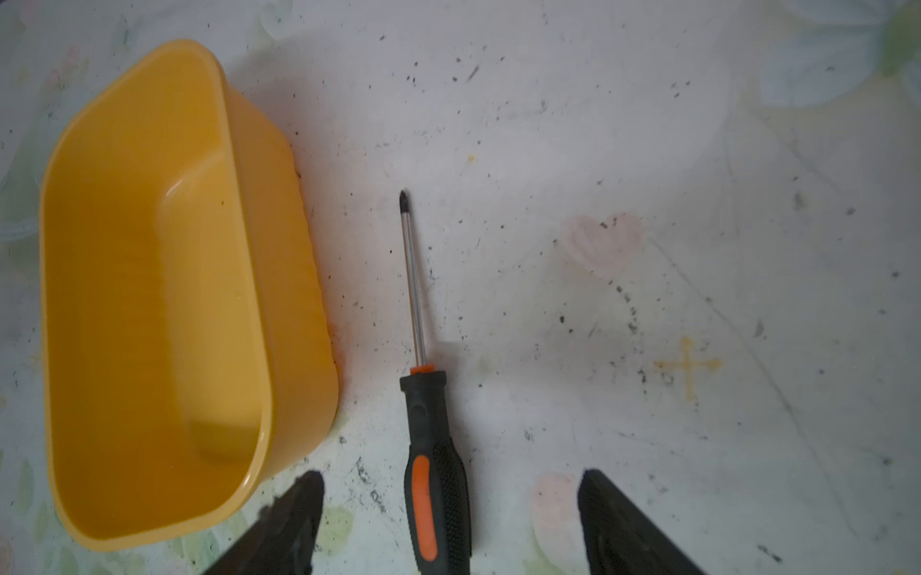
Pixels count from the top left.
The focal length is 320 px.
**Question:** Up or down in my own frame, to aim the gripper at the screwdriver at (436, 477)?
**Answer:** down

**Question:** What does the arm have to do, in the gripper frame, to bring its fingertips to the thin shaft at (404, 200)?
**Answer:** left 1.0in, up 2.0in and forward 5.4in

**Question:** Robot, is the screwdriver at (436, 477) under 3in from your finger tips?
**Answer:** yes

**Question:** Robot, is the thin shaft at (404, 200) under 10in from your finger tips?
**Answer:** yes

